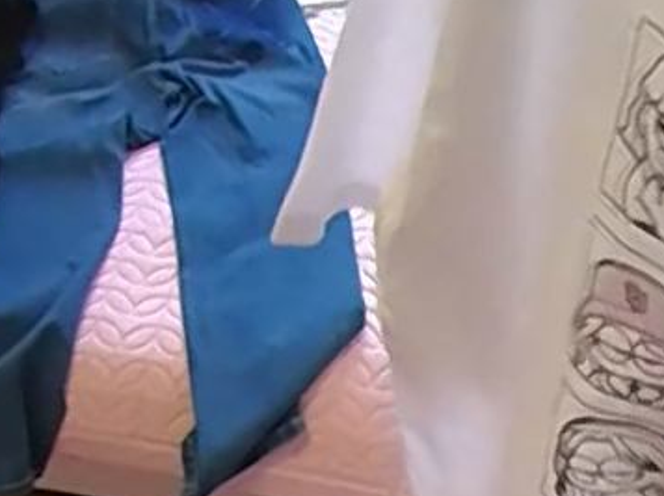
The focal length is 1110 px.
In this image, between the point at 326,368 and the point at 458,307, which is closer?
the point at 458,307

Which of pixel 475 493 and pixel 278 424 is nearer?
pixel 475 493

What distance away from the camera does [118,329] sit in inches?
43.67

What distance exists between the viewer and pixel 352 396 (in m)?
1.080

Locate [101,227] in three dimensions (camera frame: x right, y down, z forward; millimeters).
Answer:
(-243, -21, 1157)

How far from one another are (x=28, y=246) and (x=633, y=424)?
85.2 cm

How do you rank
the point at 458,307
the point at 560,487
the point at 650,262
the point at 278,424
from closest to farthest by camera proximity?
1. the point at 650,262
2. the point at 560,487
3. the point at 458,307
4. the point at 278,424

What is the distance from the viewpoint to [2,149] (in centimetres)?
121.7

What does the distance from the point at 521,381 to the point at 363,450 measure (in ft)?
1.946

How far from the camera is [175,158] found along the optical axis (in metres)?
1.260

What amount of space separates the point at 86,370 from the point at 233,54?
430mm

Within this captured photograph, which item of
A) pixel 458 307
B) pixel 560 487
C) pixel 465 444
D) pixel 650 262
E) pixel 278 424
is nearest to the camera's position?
pixel 650 262

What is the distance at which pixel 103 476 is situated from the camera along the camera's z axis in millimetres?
1127

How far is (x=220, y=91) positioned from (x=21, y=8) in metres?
0.275

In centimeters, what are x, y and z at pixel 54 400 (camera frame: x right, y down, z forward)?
(-27.2, 15.0, 108.6)

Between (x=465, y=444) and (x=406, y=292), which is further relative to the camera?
(x=465, y=444)

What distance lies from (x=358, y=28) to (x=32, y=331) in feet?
2.421

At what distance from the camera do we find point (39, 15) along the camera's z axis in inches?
52.56

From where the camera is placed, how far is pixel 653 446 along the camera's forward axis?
40.1 centimetres

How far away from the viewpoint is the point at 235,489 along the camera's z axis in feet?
3.586

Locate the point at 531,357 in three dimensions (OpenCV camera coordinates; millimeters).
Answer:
(86, 47, 497)

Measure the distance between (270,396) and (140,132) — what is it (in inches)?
14.52

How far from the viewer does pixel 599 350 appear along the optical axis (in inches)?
15.31
